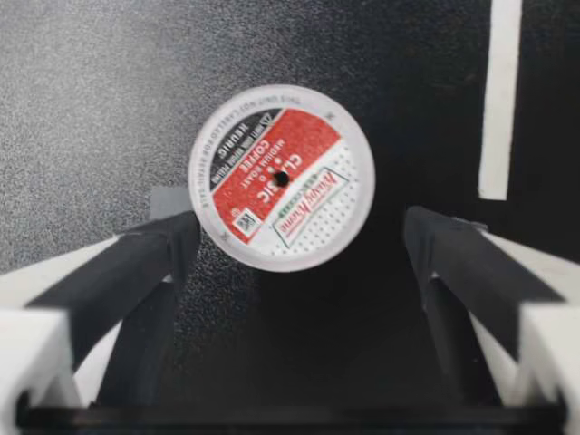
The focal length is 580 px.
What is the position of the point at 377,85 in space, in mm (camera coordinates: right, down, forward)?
(29, -45, 185)

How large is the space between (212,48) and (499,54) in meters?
0.091

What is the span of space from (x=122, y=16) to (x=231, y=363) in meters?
0.121

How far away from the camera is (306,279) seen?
7.59 inches

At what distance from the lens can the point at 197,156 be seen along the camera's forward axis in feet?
0.521

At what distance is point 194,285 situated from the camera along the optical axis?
0.642 ft

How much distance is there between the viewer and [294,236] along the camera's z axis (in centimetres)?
16.0

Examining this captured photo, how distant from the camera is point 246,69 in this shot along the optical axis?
188mm

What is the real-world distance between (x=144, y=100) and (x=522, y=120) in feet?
0.401

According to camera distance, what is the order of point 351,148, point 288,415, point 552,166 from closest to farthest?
point 288,415 → point 351,148 → point 552,166

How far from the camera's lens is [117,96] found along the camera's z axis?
192 mm

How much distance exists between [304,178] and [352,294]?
52mm

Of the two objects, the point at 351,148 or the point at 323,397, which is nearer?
the point at 351,148

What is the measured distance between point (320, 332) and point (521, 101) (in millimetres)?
99

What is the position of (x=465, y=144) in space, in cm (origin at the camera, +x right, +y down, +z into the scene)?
(5.7, -2.6, 18.5)

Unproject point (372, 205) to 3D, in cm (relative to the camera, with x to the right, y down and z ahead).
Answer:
(2.8, -0.7, 18.9)

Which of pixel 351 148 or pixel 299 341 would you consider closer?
pixel 351 148

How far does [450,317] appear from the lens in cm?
10.9

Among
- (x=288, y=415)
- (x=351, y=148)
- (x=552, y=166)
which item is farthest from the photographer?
(x=552, y=166)

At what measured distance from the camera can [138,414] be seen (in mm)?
62

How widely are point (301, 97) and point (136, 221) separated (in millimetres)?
76

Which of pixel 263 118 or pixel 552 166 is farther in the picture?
pixel 552 166

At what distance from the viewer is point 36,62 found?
0.193 m
